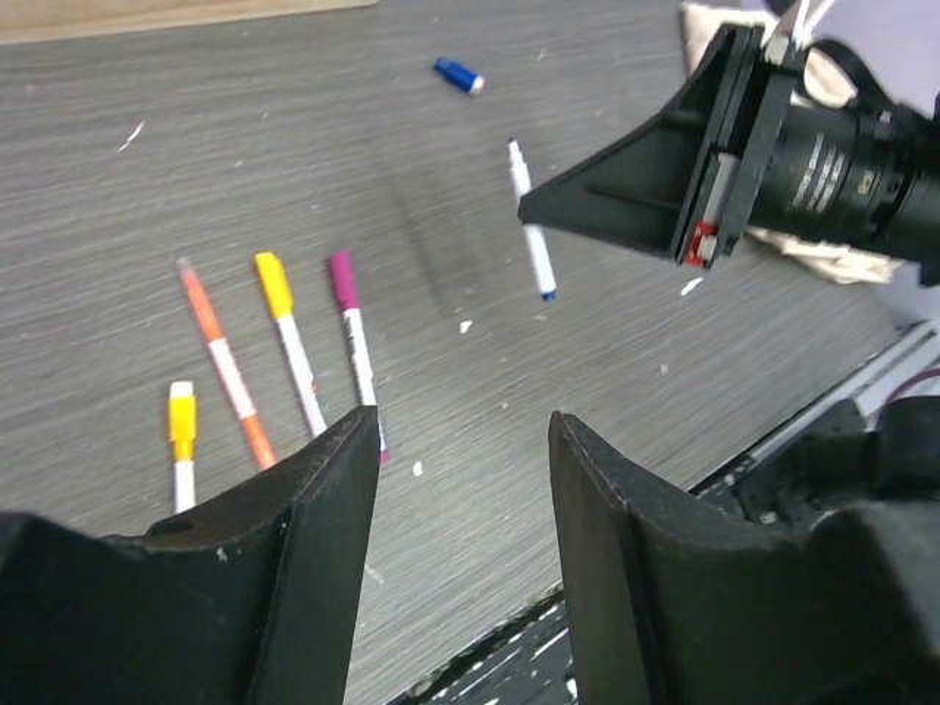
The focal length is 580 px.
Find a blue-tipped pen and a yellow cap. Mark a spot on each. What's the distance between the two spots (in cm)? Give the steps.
Blue-tipped pen: at (461, 77), depth: about 45.0 cm
Yellow cap: at (269, 265), depth: about 35.3 cm
Offset in the image plane: about 20.1 cm
Depth offset = 45.0 - 35.3 = 9.7 cm
Straight-line distance = sqrt(offset in the image plane^2 + depth offset^2) = sqrt(20.1^2 + 9.7^2) = 22.3 cm
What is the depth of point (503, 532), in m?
0.390
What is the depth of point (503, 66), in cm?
48.6
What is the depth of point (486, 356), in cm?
41.6
